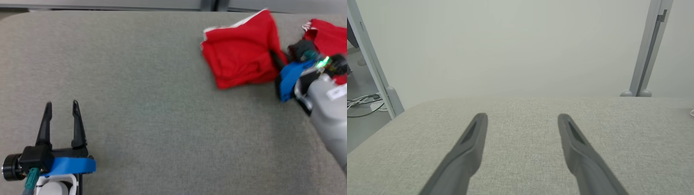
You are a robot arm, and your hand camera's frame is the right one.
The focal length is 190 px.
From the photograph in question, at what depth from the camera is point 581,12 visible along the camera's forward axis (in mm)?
542

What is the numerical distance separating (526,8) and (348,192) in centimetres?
56.4

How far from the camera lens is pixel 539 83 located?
2.192ft

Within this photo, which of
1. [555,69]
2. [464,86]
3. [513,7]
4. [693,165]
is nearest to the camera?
[693,165]

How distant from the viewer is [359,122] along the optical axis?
101.8 centimetres

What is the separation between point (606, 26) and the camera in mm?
545

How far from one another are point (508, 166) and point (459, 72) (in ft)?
1.85

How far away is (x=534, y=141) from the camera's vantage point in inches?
9.80

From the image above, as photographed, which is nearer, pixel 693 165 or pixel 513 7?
pixel 693 165

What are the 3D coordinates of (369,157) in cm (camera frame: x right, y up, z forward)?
(-21.8, -8.6, 26.4)

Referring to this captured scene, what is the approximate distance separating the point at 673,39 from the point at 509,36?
510mm

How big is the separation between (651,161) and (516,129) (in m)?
0.18

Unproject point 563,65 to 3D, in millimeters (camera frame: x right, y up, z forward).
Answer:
(147, 109, 622)

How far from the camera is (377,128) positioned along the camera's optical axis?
3.122 ft

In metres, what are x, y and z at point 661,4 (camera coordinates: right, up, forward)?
(0.405, 0.267, 0.502)

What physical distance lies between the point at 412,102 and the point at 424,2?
41.9cm

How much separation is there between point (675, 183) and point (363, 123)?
4.298ft

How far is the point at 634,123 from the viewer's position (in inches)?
10.53

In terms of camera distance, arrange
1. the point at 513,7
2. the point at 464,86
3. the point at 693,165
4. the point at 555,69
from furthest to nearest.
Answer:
the point at 464,86
the point at 555,69
the point at 513,7
the point at 693,165

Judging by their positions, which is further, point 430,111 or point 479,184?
point 430,111

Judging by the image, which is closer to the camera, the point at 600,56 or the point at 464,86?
the point at 600,56

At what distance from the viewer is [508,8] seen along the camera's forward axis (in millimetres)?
573

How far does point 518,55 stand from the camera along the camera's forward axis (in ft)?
2.09
